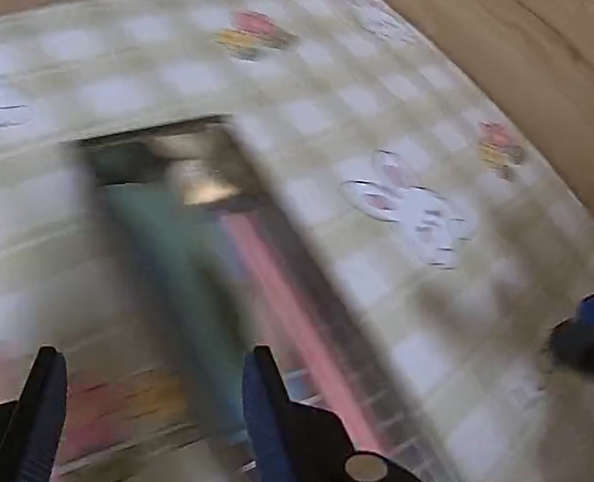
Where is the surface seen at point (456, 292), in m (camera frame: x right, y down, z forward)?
(0.110, 0.035, 0.377)

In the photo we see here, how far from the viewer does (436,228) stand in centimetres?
40.5

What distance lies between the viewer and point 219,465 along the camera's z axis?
0.245m

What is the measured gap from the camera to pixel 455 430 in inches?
12.33

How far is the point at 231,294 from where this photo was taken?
0.911ft

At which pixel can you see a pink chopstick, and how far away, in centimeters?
(289,290), 29.2 centimeters

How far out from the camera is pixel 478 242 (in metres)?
0.419

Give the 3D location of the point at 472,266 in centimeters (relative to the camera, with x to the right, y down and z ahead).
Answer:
(13.0, 1.9, 40.1)

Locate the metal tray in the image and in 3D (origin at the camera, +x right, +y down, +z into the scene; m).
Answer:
[252, 179], at (-0.024, -0.033, 0.306)

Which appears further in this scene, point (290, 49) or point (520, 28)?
point (520, 28)

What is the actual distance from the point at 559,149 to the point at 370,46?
0.221 meters

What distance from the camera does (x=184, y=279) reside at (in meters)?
0.271

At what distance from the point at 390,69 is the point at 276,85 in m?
0.146

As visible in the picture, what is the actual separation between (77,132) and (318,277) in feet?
0.551

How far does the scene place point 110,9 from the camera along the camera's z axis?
1.332 ft

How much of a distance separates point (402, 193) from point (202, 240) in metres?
0.181

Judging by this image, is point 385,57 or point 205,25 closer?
point 205,25

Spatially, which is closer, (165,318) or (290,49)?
(165,318)

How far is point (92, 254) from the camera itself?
0.278 meters
